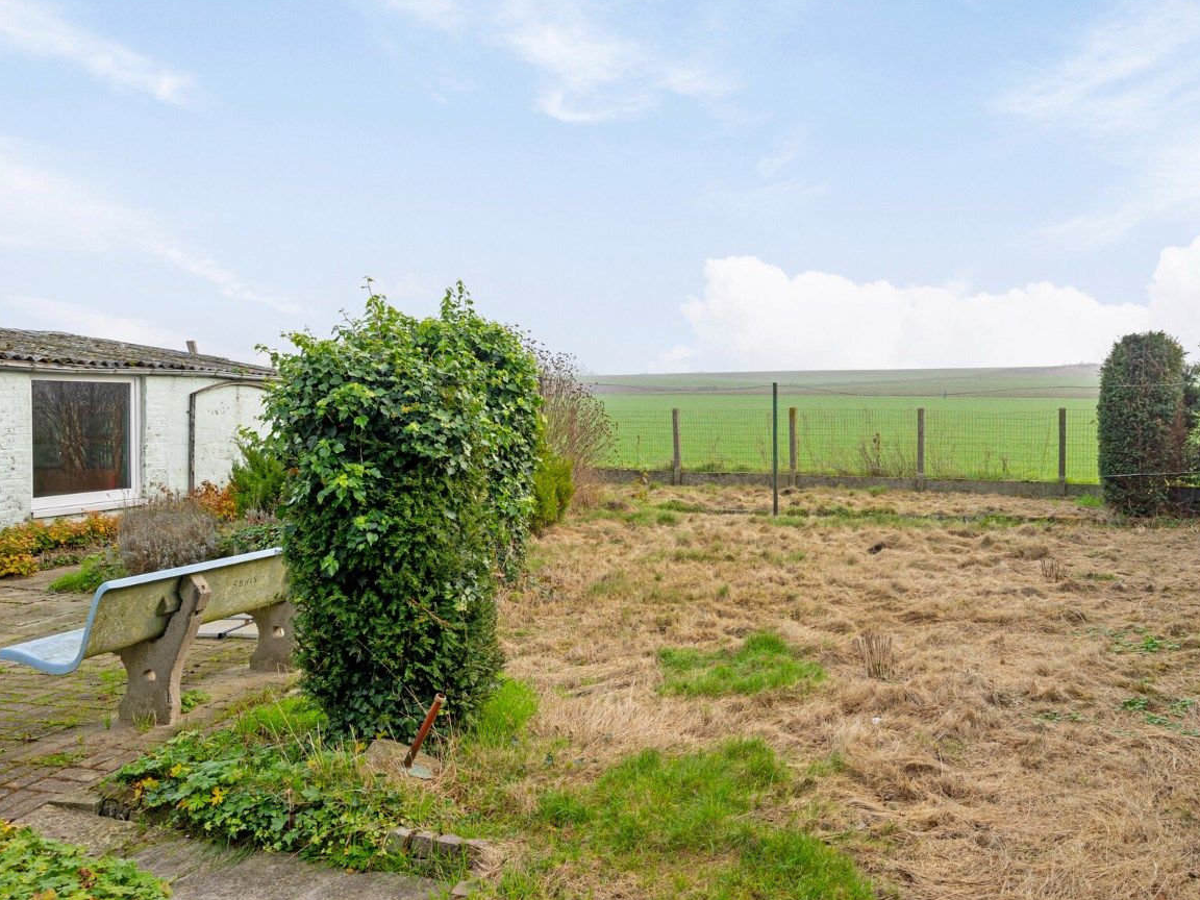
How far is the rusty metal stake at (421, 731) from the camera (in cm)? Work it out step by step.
Endpoints: (442, 693), (405, 768)
Physical size ≈ 37.6 cm
Size in pixels = √((442 - 405)² + (768 - 693)²) = 84 px
Focal length ≈ 910 px
Depth = focal length × physical size / size in pixels = 910 × 37.6 / 84 = 407.3 cm
